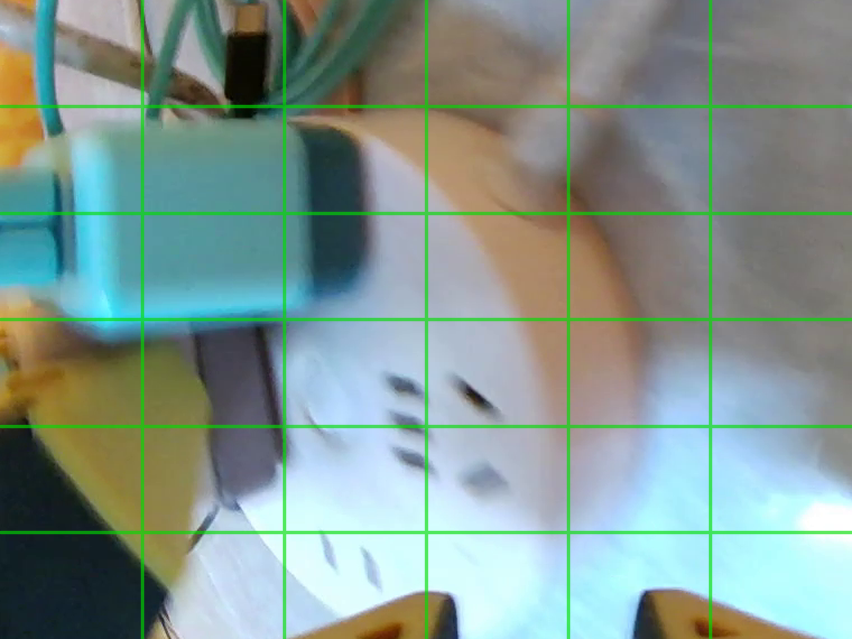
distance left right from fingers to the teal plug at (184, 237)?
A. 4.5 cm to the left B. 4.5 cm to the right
A
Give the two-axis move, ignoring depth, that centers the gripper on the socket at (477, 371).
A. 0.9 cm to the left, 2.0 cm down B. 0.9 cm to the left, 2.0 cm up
B
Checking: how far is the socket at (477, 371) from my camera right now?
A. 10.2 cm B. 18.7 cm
A
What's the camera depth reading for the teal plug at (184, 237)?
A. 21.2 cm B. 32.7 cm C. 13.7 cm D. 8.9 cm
D
